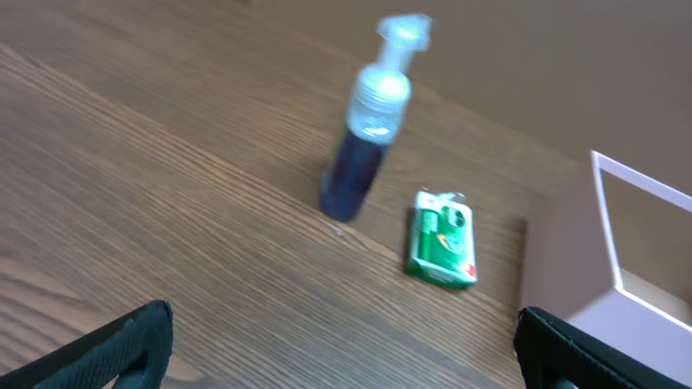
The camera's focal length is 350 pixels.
Question: After turning the picture upside down, would the green-and-white Dettol pack end up nearer the top edge than the bottle at (x=381, y=96)?
Answer: Yes

Question: Plotting raw top-origin pixel (x, y) centers on a standard y-up chart, which point sits nearer the chart's bottom, the green-and-white Dettol pack or the bottle at (x=381, y=96)?
Answer: The bottle

Question: Which way should the gripper move sideways to back away from the green-and-white Dettol pack, right or left, from the camera's view?
Answer: Left

